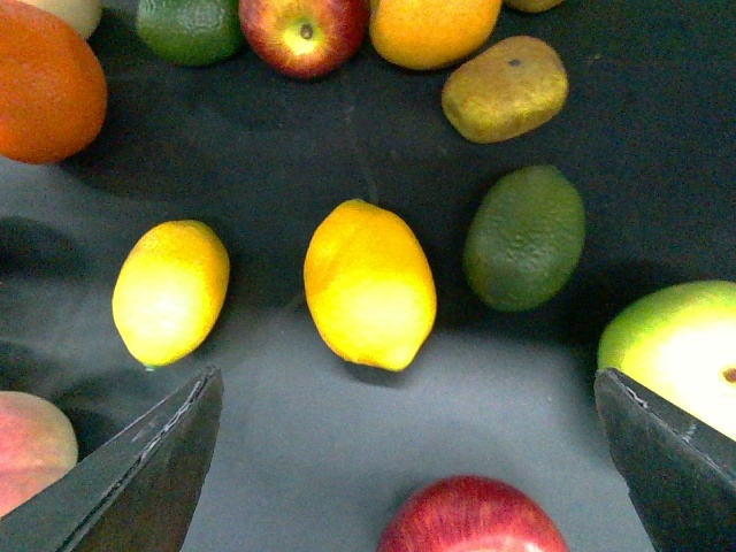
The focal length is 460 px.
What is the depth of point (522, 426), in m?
0.226
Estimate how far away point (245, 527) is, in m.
0.227
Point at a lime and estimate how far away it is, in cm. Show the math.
Location: (526, 236)
Opposite edges: (490, 305), (561, 174)
Apparent size = sqrt((561 - 490)**2 + (305 - 174)**2) = 149 px
True size ~ 7.6 cm
Depth = focal length * true size / apparent size = 460 * 7.6 / 149 = 23.5 cm
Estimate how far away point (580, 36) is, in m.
0.294
